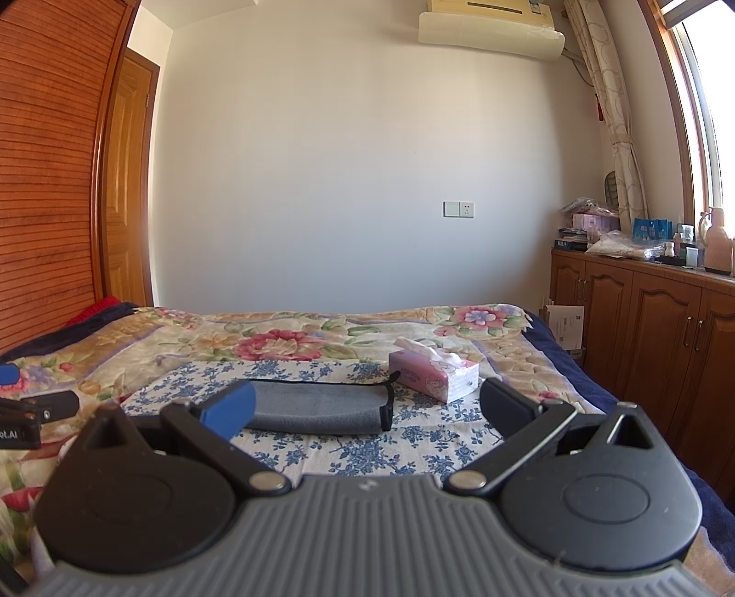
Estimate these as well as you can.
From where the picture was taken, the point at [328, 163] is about 179.4 centimetres away.
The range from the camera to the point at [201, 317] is 116.9 centimetres.
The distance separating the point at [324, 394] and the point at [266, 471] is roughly 54.9 centimetres.
